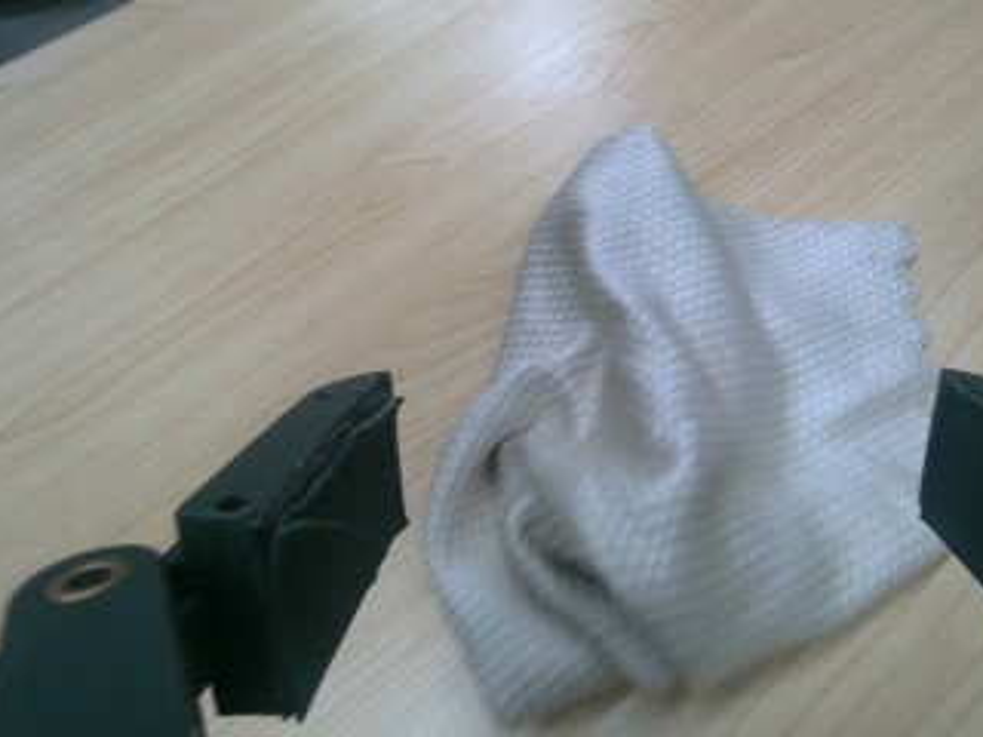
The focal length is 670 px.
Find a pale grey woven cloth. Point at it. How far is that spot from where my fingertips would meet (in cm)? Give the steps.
Where the fingertips would meet: pixel (650, 407), depth ≈ 11.2 cm
Pale grey woven cloth: pixel (674, 514), depth ≈ 14.2 cm
Forward = object depth − fingertip depth = 14.2 − 11.2 = 3.0 cm
Right of the fingertips ≈ 0.8 cm
Down from the fingertips ≈ 2.5 cm
Distance = √(forward² + right² + down²) = √(3.0² + 0.8² + 2.5²) = 4.0 cm
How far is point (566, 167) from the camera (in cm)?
21.8
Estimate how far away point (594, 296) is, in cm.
17.1
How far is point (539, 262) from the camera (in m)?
0.19
